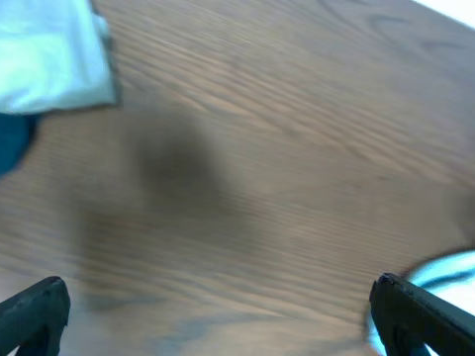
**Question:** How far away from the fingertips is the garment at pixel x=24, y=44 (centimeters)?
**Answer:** 21.1

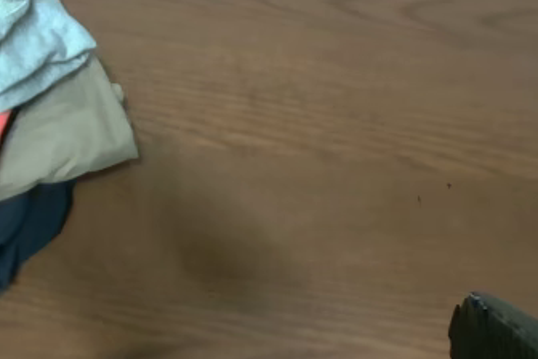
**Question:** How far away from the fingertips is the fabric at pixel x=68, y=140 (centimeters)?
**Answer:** 33.4

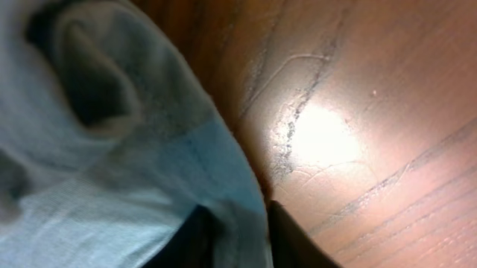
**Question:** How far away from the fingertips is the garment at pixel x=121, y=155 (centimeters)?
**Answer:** 4.9

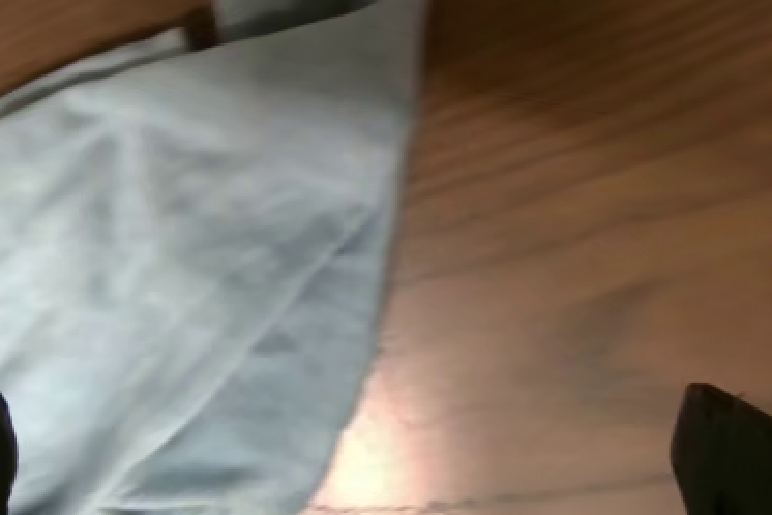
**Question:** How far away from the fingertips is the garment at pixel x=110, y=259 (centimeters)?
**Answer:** 12.4

